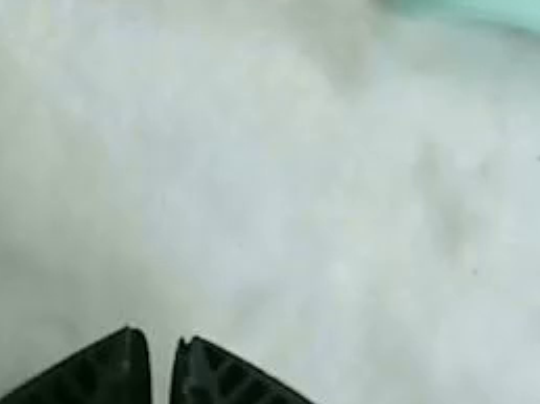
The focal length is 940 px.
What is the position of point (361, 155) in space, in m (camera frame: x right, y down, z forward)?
(0.017, -0.009, 0.175)

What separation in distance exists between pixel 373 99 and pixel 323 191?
2.1 centimetres

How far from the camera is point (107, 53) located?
0.553 feet

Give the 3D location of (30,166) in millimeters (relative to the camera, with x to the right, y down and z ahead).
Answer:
(-42, -6, 165)

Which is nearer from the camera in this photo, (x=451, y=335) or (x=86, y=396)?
(x=86, y=396)

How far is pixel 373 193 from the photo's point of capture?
0.577ft

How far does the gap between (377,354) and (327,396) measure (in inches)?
0.47

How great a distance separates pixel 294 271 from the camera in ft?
0.560

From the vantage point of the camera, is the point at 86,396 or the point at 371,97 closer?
the point at 86,396

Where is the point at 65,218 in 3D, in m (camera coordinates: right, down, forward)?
(-0.036, 0.003, 0.165)

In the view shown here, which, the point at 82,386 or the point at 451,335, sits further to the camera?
the point at 451,335

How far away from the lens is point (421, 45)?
17.8 centimetres

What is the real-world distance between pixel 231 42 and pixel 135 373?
0.070 m

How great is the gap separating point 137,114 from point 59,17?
0.022 m

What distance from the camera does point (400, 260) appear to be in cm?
17.6

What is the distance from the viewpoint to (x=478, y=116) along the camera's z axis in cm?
18.1

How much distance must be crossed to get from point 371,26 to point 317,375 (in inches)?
2.58

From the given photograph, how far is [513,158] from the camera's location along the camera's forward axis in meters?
0.181

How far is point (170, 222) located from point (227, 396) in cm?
5.1

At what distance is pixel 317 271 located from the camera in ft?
0.562

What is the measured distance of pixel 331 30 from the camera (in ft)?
0.562
